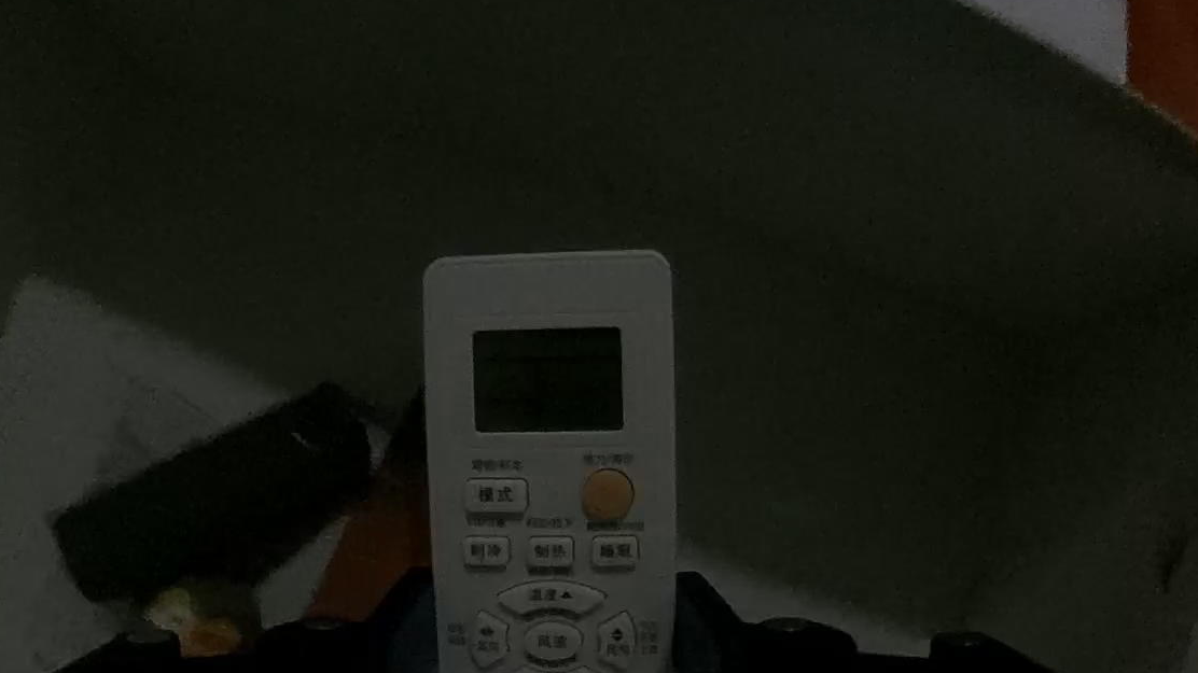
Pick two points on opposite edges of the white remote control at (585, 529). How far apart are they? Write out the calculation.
Physical size ≈ 3.8 cm
Edge pixels: (431, 533), (675, 527)
Apparent size = √((675 - 431)² + (533 - 527)²) = 244 px
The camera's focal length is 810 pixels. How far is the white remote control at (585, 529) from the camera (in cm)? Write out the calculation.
Depth = focal length × physical size / apparent size = 810 × 3.8 / 244 = 12.6 cm
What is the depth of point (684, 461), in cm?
21.4
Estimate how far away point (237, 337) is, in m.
0.222
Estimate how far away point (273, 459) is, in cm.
19.4
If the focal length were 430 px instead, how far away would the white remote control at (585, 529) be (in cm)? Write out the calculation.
Depth = focal length × physical size / apparent size = 430 × 3.8 / 244 = 6.7 cm
